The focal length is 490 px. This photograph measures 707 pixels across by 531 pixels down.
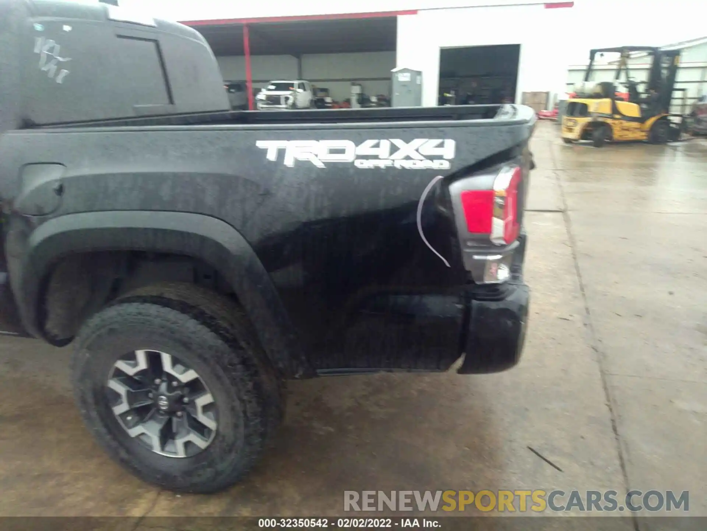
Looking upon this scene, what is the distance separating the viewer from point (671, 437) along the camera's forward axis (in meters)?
2.62

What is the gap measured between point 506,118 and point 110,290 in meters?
2.00

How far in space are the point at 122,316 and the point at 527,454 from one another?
206cm

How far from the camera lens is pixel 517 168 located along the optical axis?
180 centimetres

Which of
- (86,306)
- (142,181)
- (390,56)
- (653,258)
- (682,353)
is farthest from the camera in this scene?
(390,56)

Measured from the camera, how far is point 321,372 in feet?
6.82

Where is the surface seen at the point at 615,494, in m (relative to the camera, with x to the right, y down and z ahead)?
(1.21, 1.05, 2.27)

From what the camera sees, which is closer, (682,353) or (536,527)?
(536,527)

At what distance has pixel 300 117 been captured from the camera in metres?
3.69

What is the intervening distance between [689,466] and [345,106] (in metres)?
29.7

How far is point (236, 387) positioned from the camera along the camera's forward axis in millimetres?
2029

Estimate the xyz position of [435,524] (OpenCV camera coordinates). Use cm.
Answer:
(36, 113, 214)

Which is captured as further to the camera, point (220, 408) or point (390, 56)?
point (390, 56)

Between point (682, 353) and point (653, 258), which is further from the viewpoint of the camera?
point (653, 258)

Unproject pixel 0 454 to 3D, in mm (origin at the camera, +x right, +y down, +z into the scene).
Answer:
(-1815, 969, 2531)

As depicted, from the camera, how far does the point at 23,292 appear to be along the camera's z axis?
2.21 meters

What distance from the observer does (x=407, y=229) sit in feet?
5.95

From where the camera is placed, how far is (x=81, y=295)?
7.94 feet

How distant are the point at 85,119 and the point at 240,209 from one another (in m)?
1.18

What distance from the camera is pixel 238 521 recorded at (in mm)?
2148

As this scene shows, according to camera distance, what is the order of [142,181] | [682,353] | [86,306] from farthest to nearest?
[682,353], [86,306], [142,181]

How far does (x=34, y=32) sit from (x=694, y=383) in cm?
409

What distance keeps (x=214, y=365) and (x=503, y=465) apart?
4.92 ft
